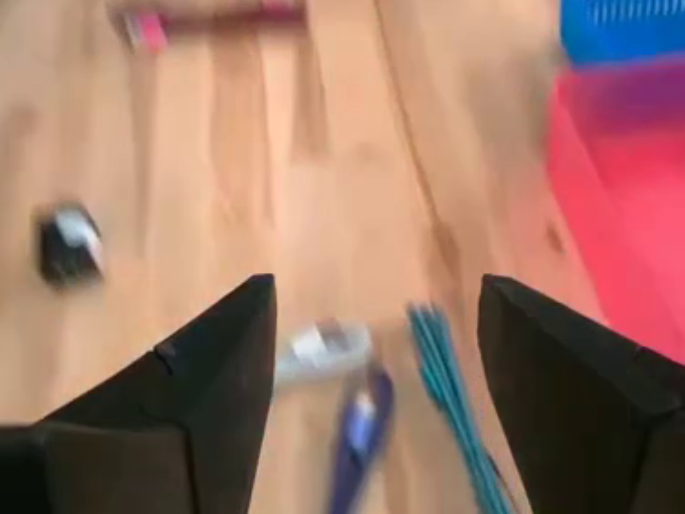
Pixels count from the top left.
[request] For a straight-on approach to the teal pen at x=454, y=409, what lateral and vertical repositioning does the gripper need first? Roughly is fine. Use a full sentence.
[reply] To point right at the teal pen at x=454, y=409, I need to shift 5 cm to the right and 15 cm down.
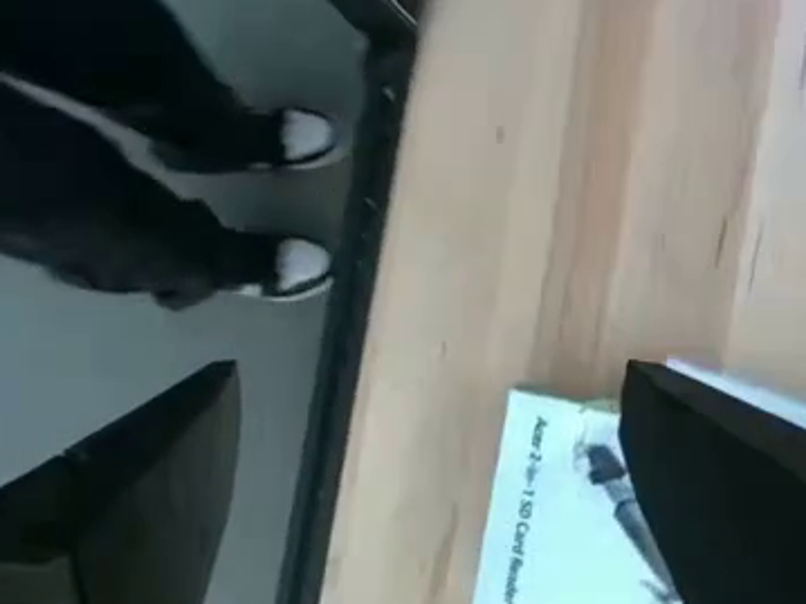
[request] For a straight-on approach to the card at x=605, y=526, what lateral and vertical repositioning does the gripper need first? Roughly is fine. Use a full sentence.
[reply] To point right at the card at x=605, y=526, I need to shift 7 cm to the right and 13 cm down.
